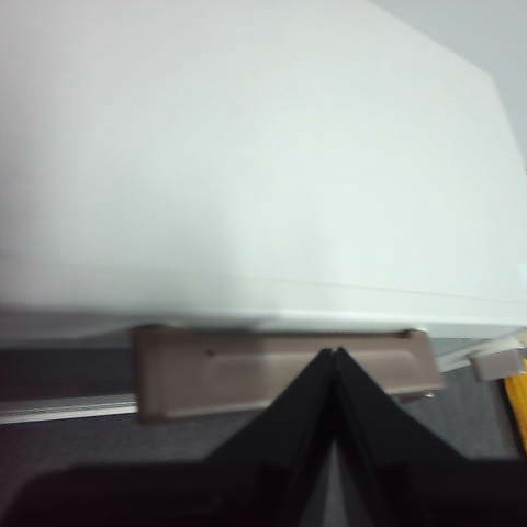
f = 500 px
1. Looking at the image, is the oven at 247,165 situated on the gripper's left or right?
left
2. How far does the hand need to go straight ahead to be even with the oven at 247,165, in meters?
0.087
